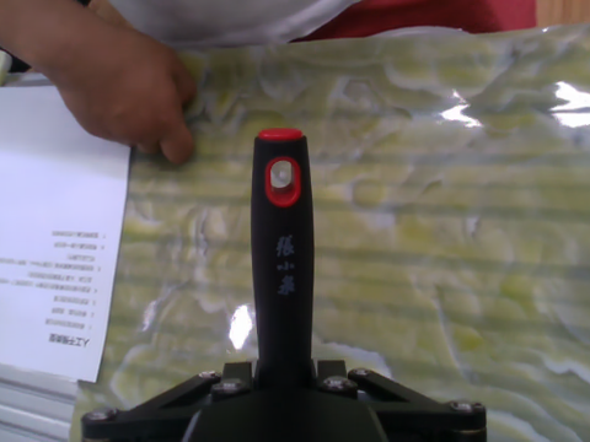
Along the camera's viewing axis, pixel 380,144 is 45.4 cm out.
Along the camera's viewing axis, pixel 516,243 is 40.1 cm out.
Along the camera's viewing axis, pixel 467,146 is 42.6 cm out.
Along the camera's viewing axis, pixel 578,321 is 37.7 cm out.
